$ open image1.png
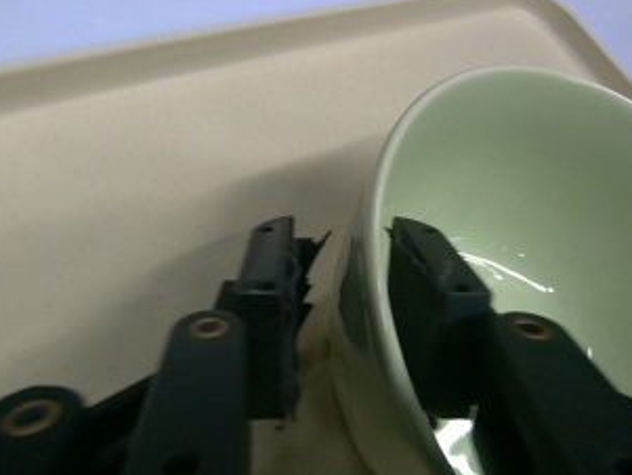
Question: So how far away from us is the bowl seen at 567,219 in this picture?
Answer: around 17.3 centimeters

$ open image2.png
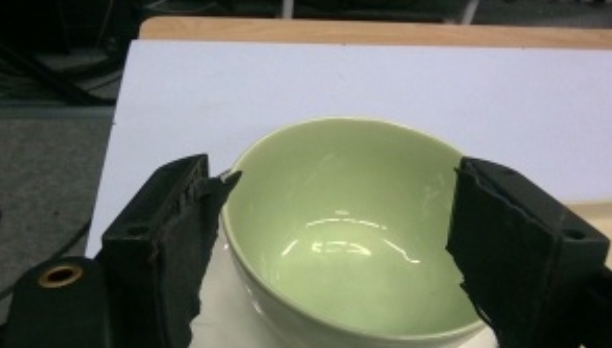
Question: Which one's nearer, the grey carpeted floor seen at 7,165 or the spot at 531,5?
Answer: the grey carpeted floor seen at 7,165

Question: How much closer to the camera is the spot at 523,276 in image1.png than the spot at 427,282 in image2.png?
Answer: 4.9 centimeters

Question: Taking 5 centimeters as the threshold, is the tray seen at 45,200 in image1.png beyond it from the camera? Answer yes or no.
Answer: yes

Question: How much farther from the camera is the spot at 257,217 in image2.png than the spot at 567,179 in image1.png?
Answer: 4.2 centimeters

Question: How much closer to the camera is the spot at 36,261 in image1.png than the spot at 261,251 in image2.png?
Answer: 10.4 centimeters

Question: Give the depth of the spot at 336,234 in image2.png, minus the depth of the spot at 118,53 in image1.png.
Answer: 10.9 centimeters

